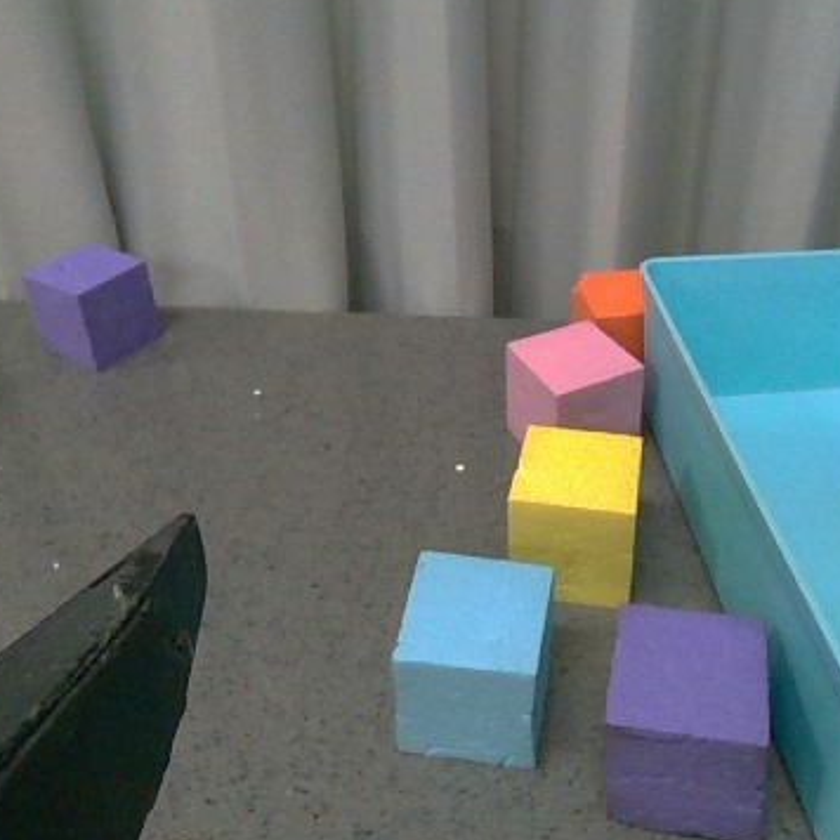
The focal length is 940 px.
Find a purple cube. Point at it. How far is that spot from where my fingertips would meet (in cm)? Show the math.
Where the fingertips would meet: pixel (568, 541), depth ≈ 10.0 cm
Purple cube: pixel (690, 706), depth ≈ 34.4 cm
Forward = object depth - fingertip depth = 34.4 - 10.0 = 24.4 cm
Right of the fingertips ≈ 6.4 cm
Down from the fingertips ≈ 11.6 cm
Total distance = √(forward² + right² + down²) = √(24.4² + 6.4² + 11.6²) = 27.8 cm
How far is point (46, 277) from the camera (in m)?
0.638
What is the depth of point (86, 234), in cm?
70.0
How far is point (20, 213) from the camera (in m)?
0.685
